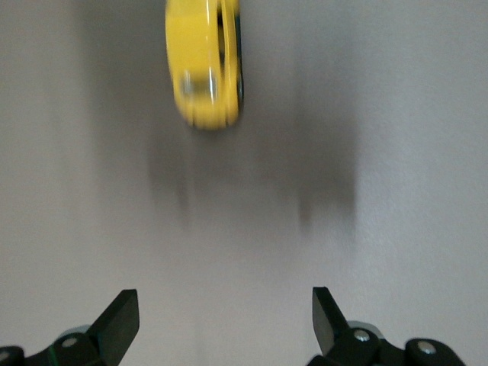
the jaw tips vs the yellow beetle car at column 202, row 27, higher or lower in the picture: Lower
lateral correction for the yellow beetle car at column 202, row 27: Left
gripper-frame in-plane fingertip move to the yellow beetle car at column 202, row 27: Left 0.6 inches and up 6.0 inches
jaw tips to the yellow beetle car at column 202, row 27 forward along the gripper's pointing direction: 1.2 inches
